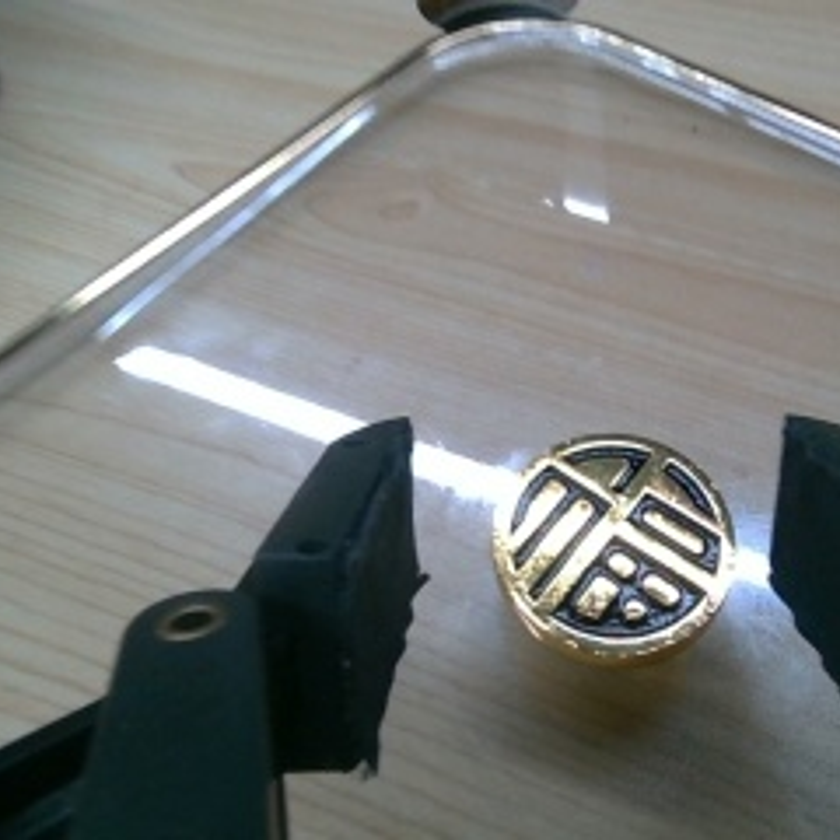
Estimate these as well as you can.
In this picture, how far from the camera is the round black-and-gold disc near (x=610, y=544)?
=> Around 10.2 cm.
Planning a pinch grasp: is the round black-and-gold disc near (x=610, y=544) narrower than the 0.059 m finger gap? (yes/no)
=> Yes
